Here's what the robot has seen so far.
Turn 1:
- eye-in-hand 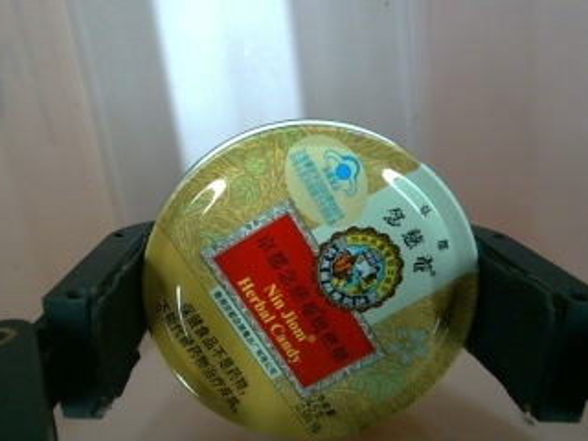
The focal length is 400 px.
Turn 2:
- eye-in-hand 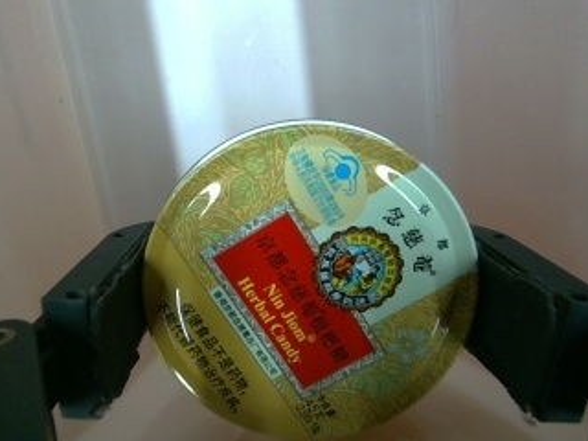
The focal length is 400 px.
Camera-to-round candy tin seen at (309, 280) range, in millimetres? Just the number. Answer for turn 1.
68
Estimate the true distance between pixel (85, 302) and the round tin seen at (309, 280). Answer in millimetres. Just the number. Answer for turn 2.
36
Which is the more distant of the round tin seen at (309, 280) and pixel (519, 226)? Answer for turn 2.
pixel (519, 226)
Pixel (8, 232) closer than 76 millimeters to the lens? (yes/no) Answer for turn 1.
no
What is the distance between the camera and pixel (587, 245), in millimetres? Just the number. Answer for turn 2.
186
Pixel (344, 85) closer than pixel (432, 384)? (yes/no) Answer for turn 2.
no
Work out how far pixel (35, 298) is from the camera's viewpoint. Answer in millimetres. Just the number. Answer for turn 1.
184
